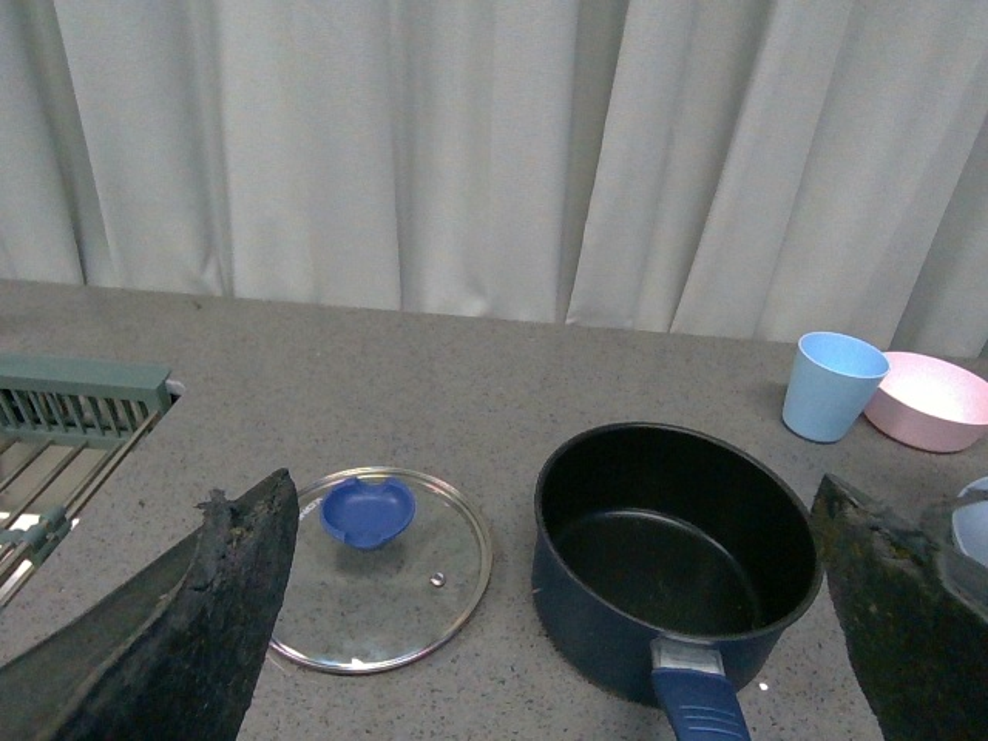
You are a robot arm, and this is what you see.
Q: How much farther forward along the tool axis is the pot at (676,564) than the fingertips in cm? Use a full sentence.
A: For the fingertips to be even with the pot, the arm must advance 23.1cm.
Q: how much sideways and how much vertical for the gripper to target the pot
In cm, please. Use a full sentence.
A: Pointing the fingers straight at the pot calls for a shift of 11.9cm to the right and 26.2cm down.
